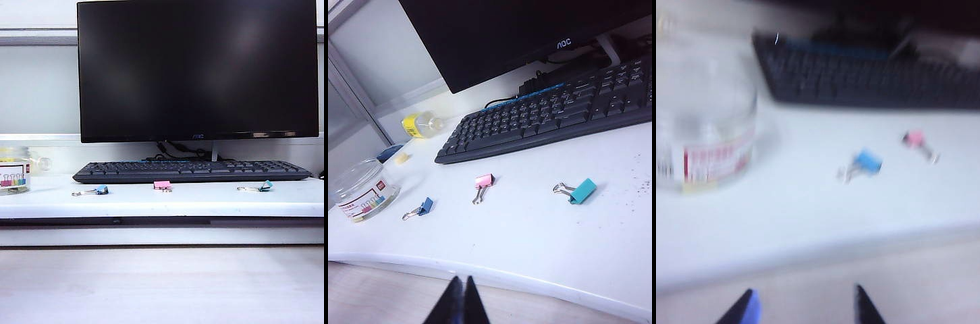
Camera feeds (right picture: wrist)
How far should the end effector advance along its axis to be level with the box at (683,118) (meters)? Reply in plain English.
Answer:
The forward offset of the box at (683,118) from the gripper's fingertips along the gripper's pointing direction is 0.126 meters.
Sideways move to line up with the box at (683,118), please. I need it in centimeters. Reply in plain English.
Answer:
Measured sideways from the fingers, the position of the box at (683,118) is 8.9 centimeters to the left.
